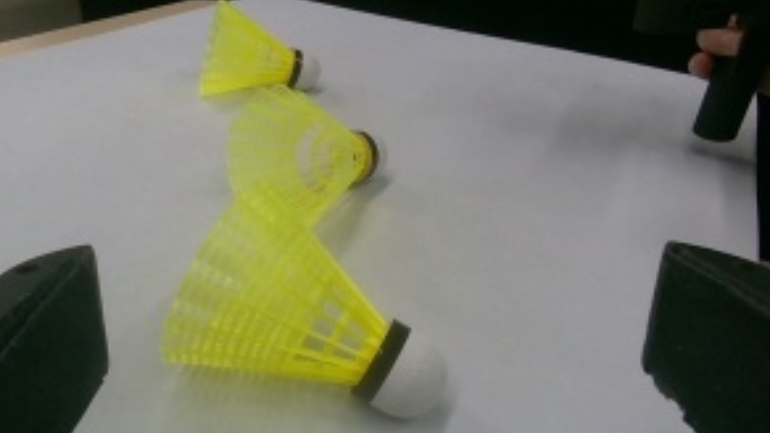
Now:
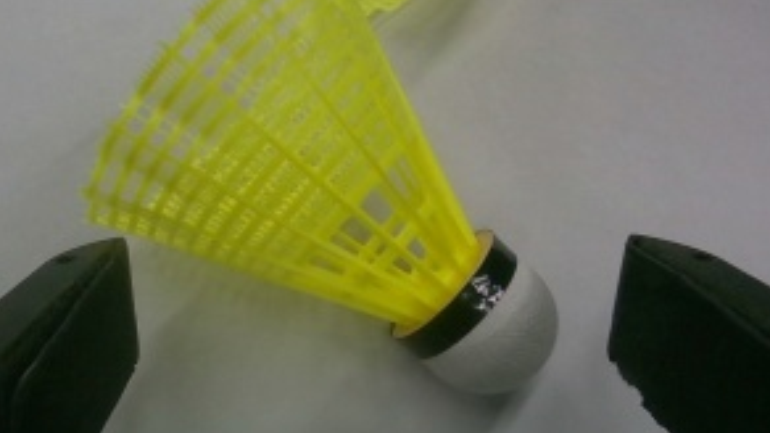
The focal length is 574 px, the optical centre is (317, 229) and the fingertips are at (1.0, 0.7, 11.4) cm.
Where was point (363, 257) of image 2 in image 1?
[320, 355]
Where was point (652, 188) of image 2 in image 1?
[494, 297]
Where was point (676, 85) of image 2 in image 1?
[495, 242]
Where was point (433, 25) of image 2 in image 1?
[340, 232]
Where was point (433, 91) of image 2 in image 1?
[348, 266]
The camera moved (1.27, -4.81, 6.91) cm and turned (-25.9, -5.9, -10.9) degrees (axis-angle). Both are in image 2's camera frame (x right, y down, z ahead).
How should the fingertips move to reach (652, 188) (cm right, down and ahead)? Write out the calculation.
Same point in image 1: (494, 297)
Lens distortion: small
Corrected for the turn = (494, 297) rotated by (25.9, 5.9, 10.9) degrees = (578, 71)
Disparity in y = 71 - 188 = -117 px
Pixels from centre = 71 - 229 = -158 px
Depth = (focal length * move down - pixels from centre * move ahead) / disparity = (574 * (-4.81) - (-158) * 6.91) / (-117) = (-2760.94 - (-1091.78)) / (-117) = -1669.16 / (-117) = 14.3 cm
Right of the camera = (x - centre x) * depth / focal length = (652 - 317) * 14.3 / 574 = 8.3 cm
Down from the camera = (y - centre y) * depth / focal length = (188 - 229) * 14.3 / 574 = -1.0 cm
Offset = (right, down, depth) - fingertips = (8.3, -1.0, 14.3) - (1.0, 0.7, 11.4) = (7.3, -1.7, 2.9) cm
Would closing now pinch that exact spot? no
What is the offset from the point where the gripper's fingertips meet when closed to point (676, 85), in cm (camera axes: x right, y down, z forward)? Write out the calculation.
Same point in image 1: (495, 242)
Lens distortion: small
Corrected for the turn = (495, 242) rotated by (25.9, 5.9, 10.9) degrees = (602, 9)
Disparity in y = 9 - 85 = -76 px
Pixels from centre = 9 - 229 = -220 px
Depth = (focal length * move down - pixels from centre * move ahead) / disparity = (574 * (-4.81) - (-220) * 6.91) / (-76) = (-2760.94 - (-1520.2)) / (-76) = -1240.74 / (-76) = 16.3 cm
Right of the camera = (x - centre x) * depth / focal length = (676 - 317) * 16.3 / 574 = 10.2 cm
Down from the camera = (y - centre y) * depth / focal length = (85 - 229) * 16.3 / 574 = -4.1 cm
Offset = (right, down, depth) - fingertips = (10.2, -4.1, 16.3) - (1.0, 0.7, 11.4) = (9.2, -4.8, 4.9) cm
Would closing now pinch that exact spot? no
